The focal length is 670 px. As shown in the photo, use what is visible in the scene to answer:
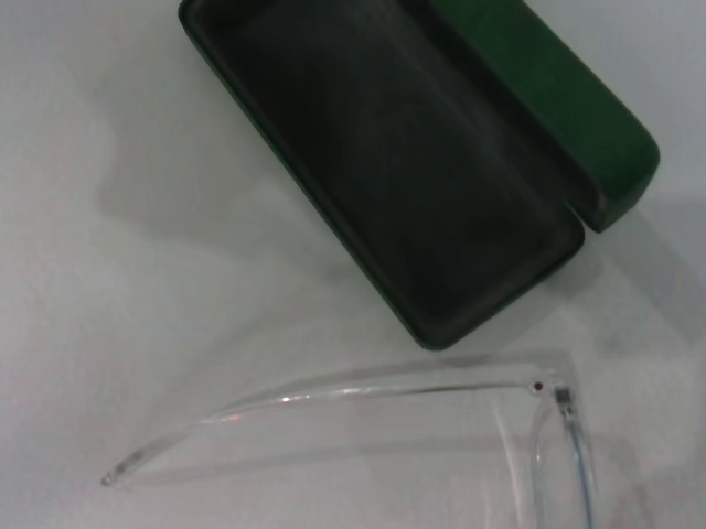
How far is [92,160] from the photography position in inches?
10.10

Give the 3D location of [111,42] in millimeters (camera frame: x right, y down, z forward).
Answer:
(-99, -90, 270)

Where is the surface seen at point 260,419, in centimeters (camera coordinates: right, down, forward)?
(-3.4, 5.2, 22.9)

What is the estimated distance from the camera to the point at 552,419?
0.733 ft

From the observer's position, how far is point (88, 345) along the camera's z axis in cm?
23.8

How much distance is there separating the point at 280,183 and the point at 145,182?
5.1 cm

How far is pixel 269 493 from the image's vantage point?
22.2 centimetres

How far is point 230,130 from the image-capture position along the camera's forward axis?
0.257 metres

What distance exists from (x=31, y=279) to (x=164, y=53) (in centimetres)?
10.1

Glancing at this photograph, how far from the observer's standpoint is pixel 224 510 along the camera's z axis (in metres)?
0.222

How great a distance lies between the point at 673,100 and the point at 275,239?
154 millimetres

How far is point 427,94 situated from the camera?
0.810ft

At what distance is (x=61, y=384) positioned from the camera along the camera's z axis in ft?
0.770

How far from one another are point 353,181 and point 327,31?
0.062 m

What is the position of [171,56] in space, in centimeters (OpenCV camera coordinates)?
(-7.5, -8.3, 26.8)

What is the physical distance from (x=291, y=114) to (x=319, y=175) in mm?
27

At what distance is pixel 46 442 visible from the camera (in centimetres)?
23.0

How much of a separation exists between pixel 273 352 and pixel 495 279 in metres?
0.081
